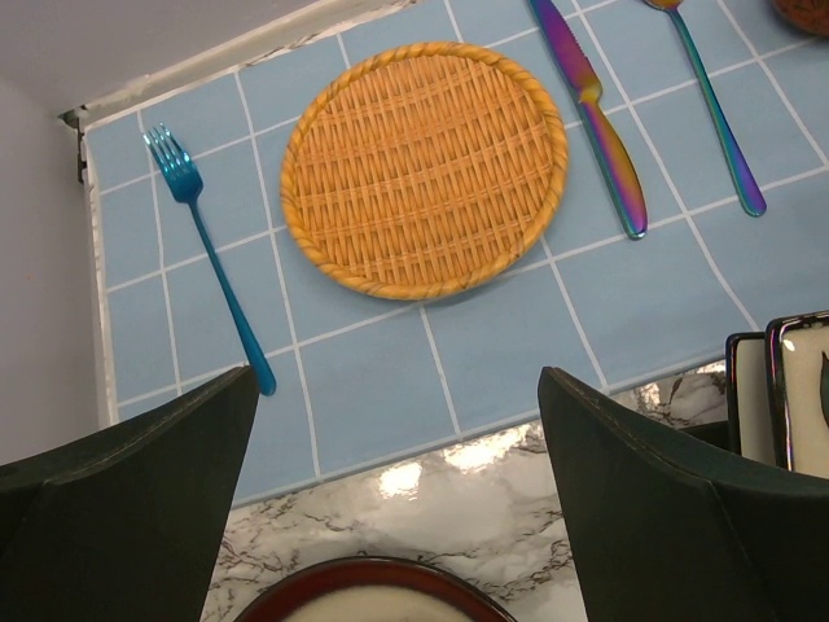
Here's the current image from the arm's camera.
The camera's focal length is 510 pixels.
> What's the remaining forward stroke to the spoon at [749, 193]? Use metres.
0.158m
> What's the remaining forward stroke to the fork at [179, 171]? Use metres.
0.227m
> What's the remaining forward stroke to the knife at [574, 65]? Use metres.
0.257m
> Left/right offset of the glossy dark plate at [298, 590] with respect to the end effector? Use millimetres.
left: 55mm
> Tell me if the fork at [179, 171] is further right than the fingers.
nope
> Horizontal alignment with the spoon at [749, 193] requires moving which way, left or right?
right
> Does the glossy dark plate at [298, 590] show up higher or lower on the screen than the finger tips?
lower
